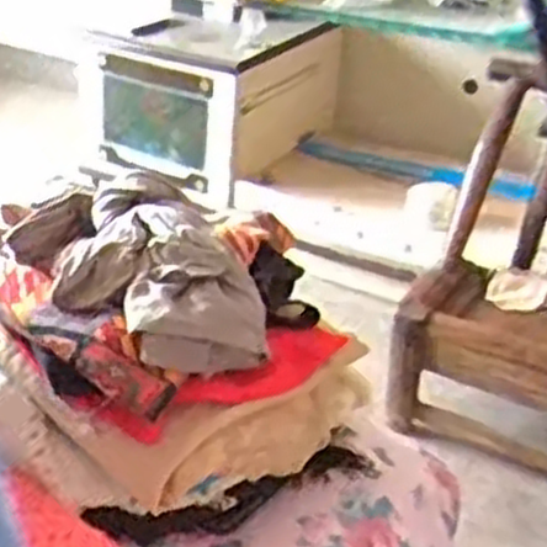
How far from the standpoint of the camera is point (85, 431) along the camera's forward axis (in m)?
0.616

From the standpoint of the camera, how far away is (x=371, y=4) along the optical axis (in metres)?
1.826

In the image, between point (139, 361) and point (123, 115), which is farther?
point (123, 115)

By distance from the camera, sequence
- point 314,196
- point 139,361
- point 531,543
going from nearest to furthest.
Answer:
point 139,361
point 531,543
point 314,196

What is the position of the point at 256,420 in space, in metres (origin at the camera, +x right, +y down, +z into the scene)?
(-0.011, 0.092, 0.619)

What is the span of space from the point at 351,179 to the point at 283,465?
1.550 meters

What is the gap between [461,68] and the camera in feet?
8.148

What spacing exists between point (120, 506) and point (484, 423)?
3.429ft

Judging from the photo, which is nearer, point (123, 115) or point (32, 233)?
point (32, 233)

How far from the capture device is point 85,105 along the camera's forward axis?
2.212m

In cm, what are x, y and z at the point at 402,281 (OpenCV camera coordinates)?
(24.4, 1.5, 194.4)

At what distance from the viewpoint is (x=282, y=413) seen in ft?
2.075

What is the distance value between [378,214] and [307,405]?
1354mm

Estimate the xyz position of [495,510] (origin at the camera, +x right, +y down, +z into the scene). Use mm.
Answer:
(327, 353, 1520)

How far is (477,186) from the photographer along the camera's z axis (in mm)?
1662

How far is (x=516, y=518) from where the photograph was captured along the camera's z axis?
1.508 m

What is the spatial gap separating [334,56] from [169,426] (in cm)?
229.7

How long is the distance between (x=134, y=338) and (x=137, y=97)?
5.321 feet

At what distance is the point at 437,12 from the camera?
69.75 inches

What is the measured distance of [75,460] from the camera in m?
0.629

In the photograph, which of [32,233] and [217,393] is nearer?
[217,393]

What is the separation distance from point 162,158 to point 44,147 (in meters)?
0.294

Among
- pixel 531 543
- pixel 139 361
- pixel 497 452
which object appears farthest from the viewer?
pixel 497 452
